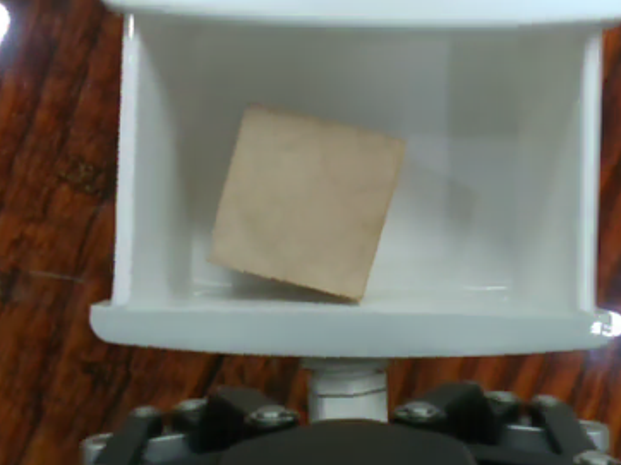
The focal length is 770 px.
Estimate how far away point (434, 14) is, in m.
0.233
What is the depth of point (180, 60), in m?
0.287
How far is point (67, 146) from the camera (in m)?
0.427
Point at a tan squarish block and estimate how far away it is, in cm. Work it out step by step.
Location: (313, 175)
Edge pixels: (285, 280), (326, 121)
Size in the image = sqrt((326 - 285)^2 + (280 - 121)^2) = 164 px
Actual size ≈ 5.6 cm
Depth = focal length * actual size / size in the image = 770 * 5.6 / 164 = 26.3 cm
